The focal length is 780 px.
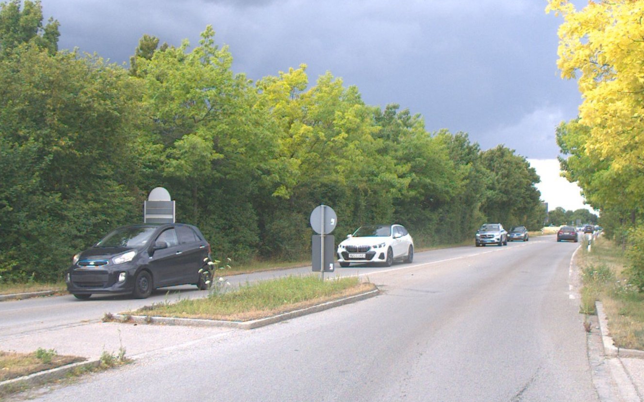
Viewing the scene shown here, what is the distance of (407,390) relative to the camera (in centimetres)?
656

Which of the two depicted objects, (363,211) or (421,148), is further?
(421,148)

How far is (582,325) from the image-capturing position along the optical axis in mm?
10952

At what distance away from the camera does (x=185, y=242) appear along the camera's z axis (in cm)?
1697

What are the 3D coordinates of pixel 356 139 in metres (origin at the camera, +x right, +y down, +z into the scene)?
(1.53, -2.60, 34.51)

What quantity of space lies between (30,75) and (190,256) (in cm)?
633

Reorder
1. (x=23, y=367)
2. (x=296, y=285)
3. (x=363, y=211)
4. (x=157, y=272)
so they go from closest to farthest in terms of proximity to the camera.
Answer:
(x=23, y=367)
(x=296, y=285)
(x=157, y=272)
(x=363, y=211)

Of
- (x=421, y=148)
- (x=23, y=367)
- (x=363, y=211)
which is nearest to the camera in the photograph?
(x=23, y=367)

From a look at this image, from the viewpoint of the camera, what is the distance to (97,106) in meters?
18.8

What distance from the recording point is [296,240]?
108ft

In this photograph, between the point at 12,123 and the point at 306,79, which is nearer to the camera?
the point at 12,123

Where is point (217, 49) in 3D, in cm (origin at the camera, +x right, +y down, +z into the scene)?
(-360, -496, 2696)

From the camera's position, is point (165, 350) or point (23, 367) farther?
point (165, 350)

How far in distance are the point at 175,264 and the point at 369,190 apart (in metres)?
26.8

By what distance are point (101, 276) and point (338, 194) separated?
23742 millimetres

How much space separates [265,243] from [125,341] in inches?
1011

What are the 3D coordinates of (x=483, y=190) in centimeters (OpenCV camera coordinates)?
(1414, -84, 6806)

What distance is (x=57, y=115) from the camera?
18601mm

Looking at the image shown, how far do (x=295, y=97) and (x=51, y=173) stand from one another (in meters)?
17.5

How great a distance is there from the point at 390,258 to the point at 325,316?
55.3ft

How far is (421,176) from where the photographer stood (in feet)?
169

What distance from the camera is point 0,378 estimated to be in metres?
6.54

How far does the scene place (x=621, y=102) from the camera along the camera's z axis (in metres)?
10.4
